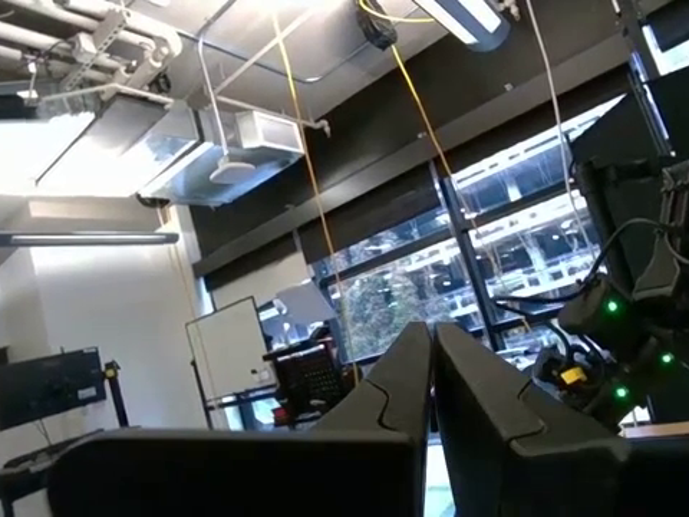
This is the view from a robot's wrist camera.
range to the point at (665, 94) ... 119.6 cm.
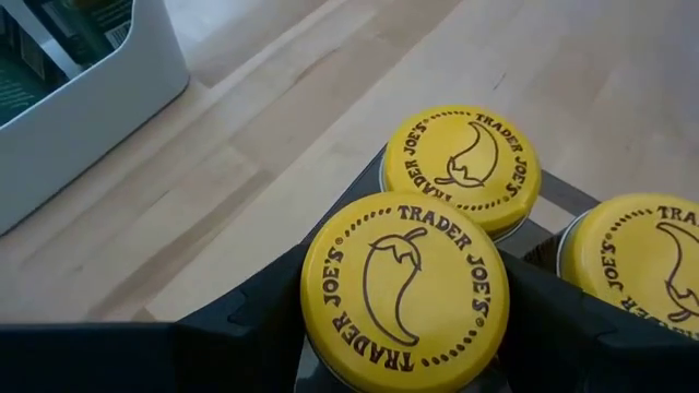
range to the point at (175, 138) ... 24.5 cm.
